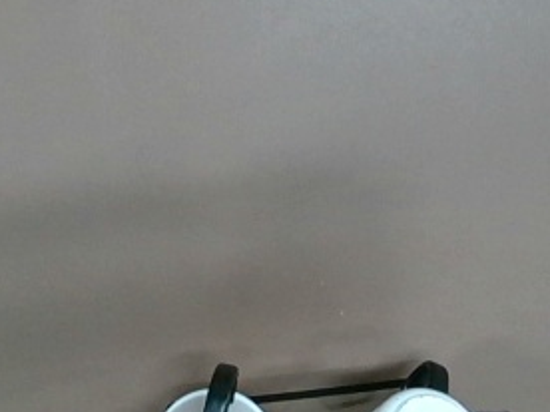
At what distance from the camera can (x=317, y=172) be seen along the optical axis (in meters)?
0.622

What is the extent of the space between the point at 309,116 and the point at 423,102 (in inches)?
3.59

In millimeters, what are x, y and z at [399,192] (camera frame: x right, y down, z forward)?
(101, -12, 622)

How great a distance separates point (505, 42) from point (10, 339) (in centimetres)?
47.2

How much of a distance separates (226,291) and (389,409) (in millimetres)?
176

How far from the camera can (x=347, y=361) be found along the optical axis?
0.652 meters

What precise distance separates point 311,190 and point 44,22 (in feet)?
0.822

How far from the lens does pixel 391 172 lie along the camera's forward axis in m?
0.619

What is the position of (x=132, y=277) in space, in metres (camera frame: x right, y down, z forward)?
(-0.117, 0.058, 0.645)

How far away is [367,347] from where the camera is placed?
649 millimetres

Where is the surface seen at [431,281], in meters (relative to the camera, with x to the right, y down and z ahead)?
(0.129, 0.061, 0.636)

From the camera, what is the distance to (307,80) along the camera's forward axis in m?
0.607

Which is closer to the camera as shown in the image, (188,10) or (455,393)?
(188,10)

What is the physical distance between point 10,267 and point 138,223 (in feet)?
0.371

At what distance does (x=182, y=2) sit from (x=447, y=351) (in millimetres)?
357

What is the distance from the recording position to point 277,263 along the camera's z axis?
63.8cm

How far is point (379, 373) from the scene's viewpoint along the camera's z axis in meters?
0.653

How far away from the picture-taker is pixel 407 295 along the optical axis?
2.096ft

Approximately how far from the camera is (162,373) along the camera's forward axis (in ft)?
2.167

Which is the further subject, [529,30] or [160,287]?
[160,287]

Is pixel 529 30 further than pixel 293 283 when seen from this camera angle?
No
